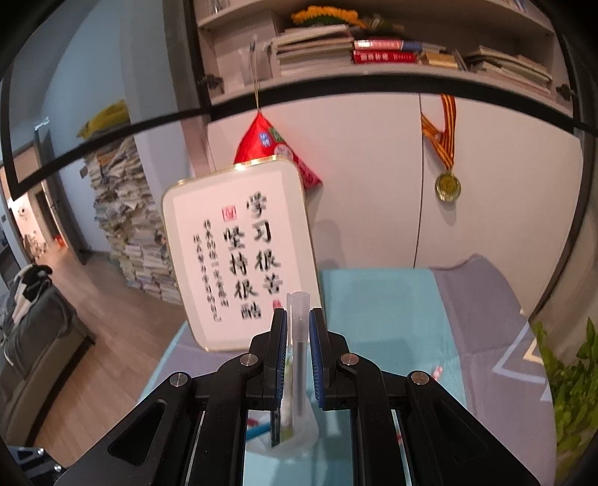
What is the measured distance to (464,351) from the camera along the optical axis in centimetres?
22.6

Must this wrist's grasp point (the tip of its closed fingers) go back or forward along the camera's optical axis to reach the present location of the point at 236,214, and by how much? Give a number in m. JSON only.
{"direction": "forward", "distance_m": 0.143}

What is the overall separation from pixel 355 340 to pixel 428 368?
0.107 metres

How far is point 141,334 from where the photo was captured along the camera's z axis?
39.72 inches

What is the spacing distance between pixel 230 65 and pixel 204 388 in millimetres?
712

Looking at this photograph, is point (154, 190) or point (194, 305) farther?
point (154, 190)

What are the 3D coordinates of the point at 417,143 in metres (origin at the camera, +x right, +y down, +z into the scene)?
(0.249, -0.231, 0.389)

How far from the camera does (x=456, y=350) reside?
232 mm

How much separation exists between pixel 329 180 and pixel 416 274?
282mm

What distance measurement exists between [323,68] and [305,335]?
0.519 meters

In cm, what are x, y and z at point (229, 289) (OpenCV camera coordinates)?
(-8.7, 4.4, 28.7)

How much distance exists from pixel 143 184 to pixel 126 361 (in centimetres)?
88.9

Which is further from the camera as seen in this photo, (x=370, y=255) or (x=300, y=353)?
(x=370, y=255)

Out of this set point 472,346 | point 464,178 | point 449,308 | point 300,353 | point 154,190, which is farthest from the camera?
point 154,190

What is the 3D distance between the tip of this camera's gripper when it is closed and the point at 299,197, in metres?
0.174

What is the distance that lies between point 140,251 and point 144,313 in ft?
1.309

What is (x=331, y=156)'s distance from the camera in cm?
46.7

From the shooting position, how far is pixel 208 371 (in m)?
0.277

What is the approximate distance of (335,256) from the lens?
61.8cm

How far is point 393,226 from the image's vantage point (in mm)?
517

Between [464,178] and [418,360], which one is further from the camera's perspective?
[464,178]

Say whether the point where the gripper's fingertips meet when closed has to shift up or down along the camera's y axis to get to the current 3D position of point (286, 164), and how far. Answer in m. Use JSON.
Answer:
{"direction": "up", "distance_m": 0.146}

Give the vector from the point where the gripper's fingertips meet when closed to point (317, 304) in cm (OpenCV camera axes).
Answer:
(2.4, 2.5, 15.8)

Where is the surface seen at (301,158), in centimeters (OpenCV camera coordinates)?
(1.0, -21.8, 48.9)

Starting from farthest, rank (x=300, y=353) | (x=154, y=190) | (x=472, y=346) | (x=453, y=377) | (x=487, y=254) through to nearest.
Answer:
(x=154, y=190)
(x=487, y=254)
(x=472, y=346)
(x=453, y=377)
(x=300, y=353)

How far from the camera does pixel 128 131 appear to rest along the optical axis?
30.4cm

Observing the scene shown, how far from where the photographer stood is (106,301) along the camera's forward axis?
4.303ft
